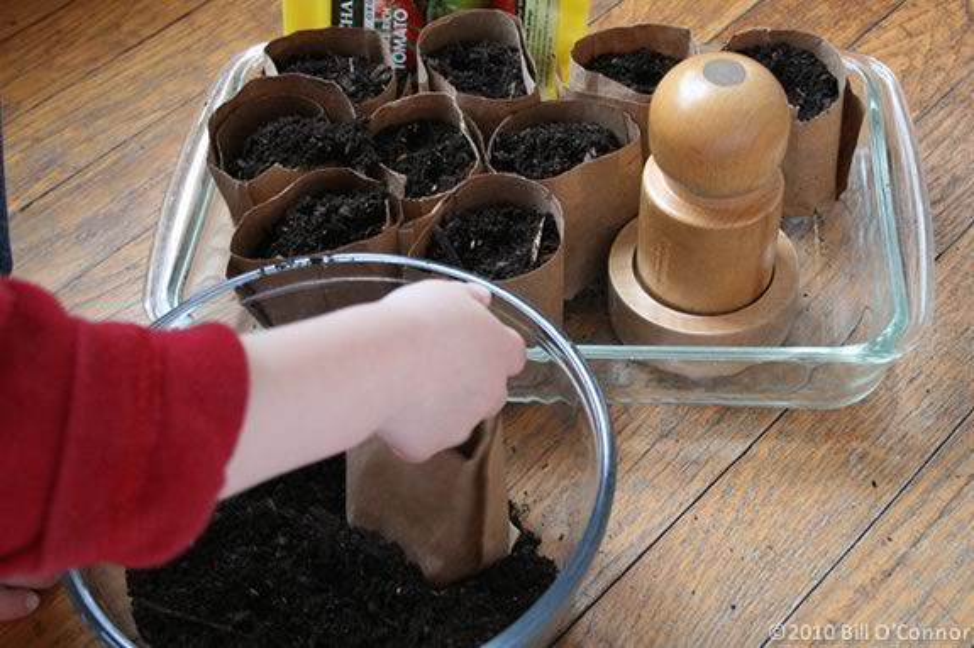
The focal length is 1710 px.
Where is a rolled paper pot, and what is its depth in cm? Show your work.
Location: (588, 186)
Endpoints: (578, 100), (598, 280)
Apparent size = √((598 - 578)² + (280 - 100)²) = 181 px
Actual size ≈ 8.4 cm
Distance from the camera = focal length · actual size / apparent size = 1710 · 8.4 / 181 = 79.4 cm
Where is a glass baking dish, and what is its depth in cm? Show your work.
Location: (829, 247)
Endpoints: (158, 241), (930, 288)
Apparent size = √((930 - 158)² + (288 - 241)²) = 773 px
Actual size ≈ 36.1 cm
Distance from the camera = focal length · actual size / apparent size = 1710 · 36.1 / 773 = 79.9 cm
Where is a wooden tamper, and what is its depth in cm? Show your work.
Location: (710, 215)
Endpoints: (693, 344), (727, 53)
Apparent size = √((727 - 693)² + (344 - 53)²) = 293 px
Actual size ≈ 12.8 cm
Distance from the camera = focal length · actual size / apparent size = 1710 · 12.8 / 293 = 74.7 cm
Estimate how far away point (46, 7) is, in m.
0.96
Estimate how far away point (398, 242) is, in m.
0.76
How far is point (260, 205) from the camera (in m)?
0.77
